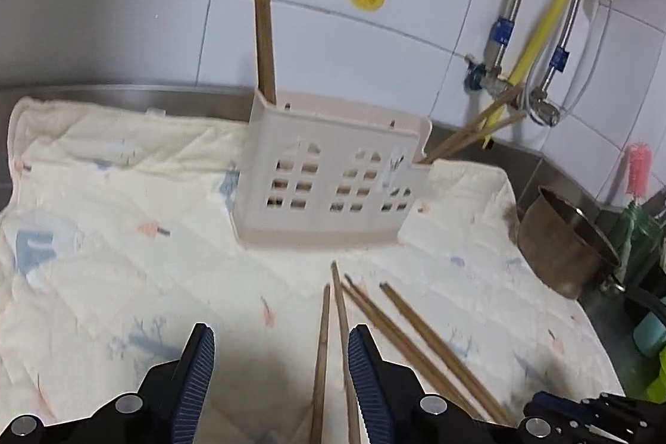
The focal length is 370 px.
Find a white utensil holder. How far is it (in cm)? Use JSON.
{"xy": [328, 172], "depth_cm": 31.8}
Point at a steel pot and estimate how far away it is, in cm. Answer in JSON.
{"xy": [560, 244], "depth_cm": 39.7}
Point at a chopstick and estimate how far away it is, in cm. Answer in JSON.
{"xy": [335, 274], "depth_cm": 35.2}
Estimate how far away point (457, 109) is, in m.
0.49
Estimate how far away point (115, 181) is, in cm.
36.5
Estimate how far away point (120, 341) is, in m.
0.24
